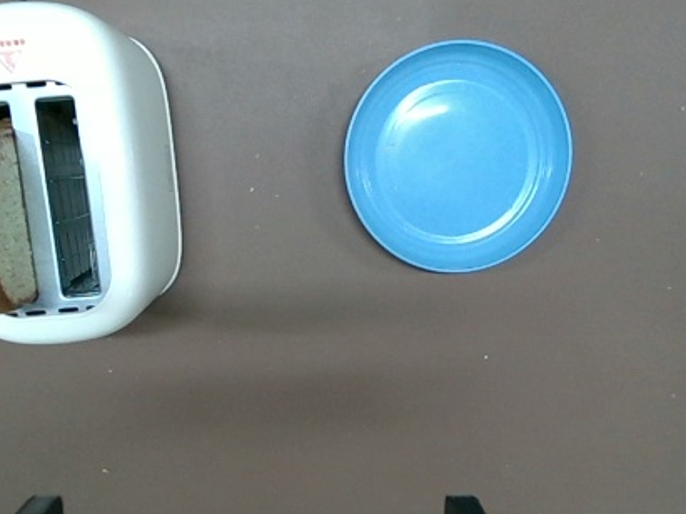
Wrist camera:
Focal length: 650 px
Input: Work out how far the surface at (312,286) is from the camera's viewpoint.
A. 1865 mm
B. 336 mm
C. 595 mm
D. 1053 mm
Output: C. 595 mm
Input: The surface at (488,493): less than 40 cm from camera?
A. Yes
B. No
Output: B. No
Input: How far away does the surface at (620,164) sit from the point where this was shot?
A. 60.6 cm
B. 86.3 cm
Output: A. 60.6 cm
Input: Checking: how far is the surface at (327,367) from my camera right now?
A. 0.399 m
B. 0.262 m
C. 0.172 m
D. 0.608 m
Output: D. 0.608 m
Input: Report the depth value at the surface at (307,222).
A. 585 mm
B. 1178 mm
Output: A. 585 mm
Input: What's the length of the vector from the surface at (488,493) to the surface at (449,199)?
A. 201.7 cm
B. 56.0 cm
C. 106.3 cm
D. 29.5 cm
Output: D. 29.5 cm
